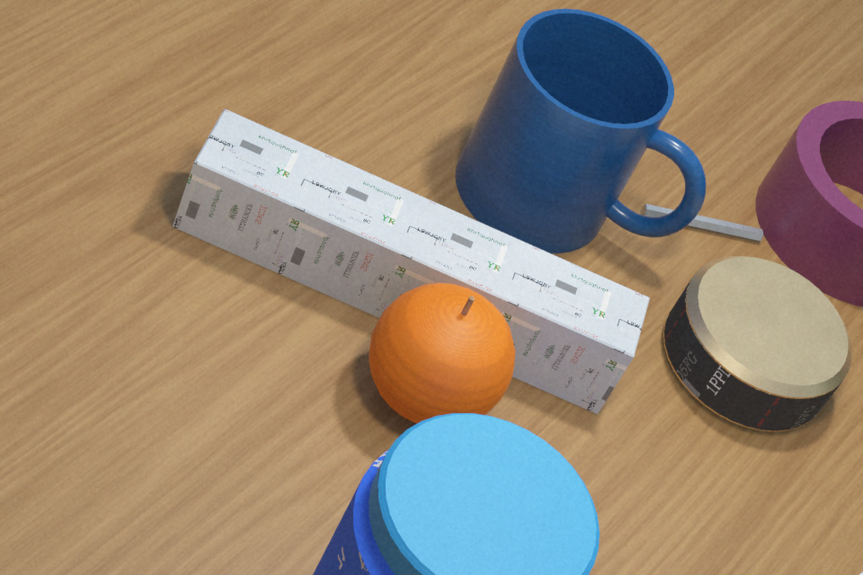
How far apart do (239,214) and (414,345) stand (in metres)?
0.108

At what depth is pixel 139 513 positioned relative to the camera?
2.506ft

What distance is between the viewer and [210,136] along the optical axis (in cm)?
85.0

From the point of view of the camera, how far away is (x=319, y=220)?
840mm

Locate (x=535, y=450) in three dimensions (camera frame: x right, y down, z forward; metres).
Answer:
(0.037, 0.058, 0.685)

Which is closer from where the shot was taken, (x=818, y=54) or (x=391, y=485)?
(x=391, y=485)

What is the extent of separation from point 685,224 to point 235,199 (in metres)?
0.219

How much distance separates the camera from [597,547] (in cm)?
66.7

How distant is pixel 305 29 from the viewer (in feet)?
3.231

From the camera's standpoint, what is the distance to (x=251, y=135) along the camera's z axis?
85.8 centimetres

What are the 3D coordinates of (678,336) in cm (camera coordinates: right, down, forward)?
(11.5, 2.3, 90.1)

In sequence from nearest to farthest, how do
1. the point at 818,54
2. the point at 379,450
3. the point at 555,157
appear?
1. the point at 379,450
2. the point at 555,157
3. the point at 818,54

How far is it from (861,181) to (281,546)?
42.5cm

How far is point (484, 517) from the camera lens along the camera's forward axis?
25.92 inches

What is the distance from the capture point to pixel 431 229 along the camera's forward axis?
2.808 ft

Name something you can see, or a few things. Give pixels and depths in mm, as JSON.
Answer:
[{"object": "can", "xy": [757, 343], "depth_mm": 889}, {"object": "mug", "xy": [566, 154], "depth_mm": 885}]

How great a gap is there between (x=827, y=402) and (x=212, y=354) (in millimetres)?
304

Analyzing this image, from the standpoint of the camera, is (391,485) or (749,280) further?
(749,280)
